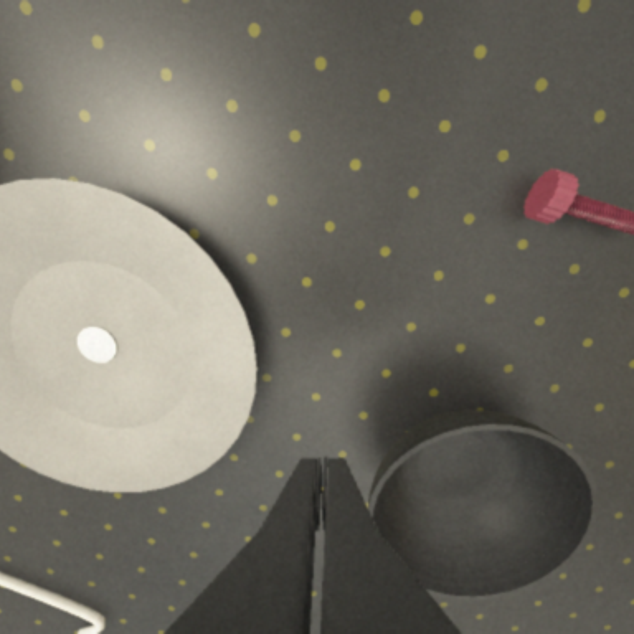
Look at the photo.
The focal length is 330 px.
In the plane normal to the approach direction, the tool must move to align with the coin by 14.0 centimeters left and 0.5 centimeters up.
Centering the tool tip on point x=459, y=118 calls for a sideways translation of 6.6 centimeters right.
The separation between the fingertips and point x=177, y=370 measures 13.1 centimeters.
Before approaching the plate at pixel x=32, y=314, the arm must first move 17.7 centimeters left and 2.3 centimeters up.
The side offset from the fingertips to the bolt works out to 10.9 centimeters right.
The distance from the camera to the bolt is 15.3 centimeters.
The approach depth from the fingertips to the coin is about 8.9 centimeters.
